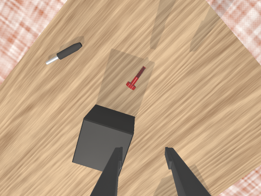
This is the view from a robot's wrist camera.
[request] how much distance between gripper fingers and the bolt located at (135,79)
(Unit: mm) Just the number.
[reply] 84
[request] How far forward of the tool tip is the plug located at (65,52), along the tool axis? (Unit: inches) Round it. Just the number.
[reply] 3
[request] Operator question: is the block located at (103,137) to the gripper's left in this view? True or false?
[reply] True
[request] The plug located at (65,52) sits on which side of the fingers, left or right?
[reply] left
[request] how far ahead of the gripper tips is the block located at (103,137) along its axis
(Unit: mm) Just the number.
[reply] 20
